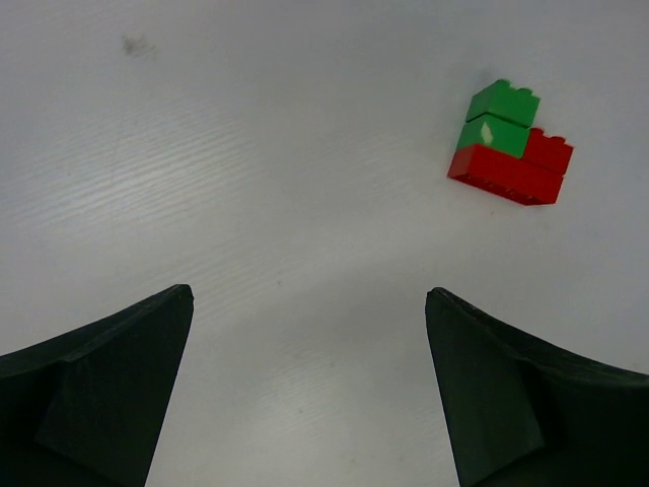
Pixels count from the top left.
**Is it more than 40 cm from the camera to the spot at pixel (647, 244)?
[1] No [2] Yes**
[1] No

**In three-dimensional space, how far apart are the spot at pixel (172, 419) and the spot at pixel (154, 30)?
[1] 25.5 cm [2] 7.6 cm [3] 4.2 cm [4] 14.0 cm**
[1] 25.5 cm

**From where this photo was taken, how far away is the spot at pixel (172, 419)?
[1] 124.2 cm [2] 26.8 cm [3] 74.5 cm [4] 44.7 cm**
[2] 26.8 cm

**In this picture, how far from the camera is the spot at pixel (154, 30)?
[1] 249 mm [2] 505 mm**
[1] 249 mm

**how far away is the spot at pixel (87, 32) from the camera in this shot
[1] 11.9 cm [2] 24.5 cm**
[2] 24.5 cm

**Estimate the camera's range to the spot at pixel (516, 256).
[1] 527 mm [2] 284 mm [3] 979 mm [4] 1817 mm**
[2] 284 mm

